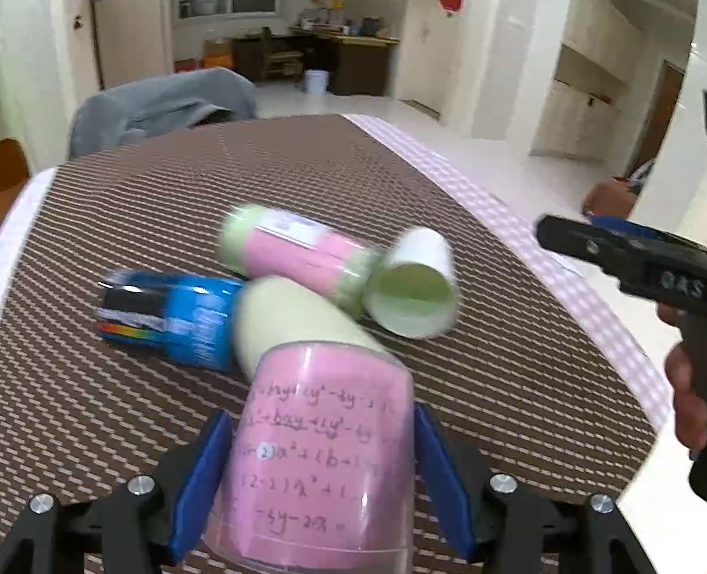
Range to the pink cup at pixel <317, 457>?
roughly 8.5 centimetres
How far apart, point to point, are the pink cup at pixel <317, 457> and the spot at <611, 352>?
roughly 38.1 centimetres
Checking: how far is the spot at <83, 373> from my camera right now?
roughly 22.5 centimetres
how far the brown dotted tablecloth at pixel <141, 206> from the spot at <83, 373>
roughly 25.7 centimetres
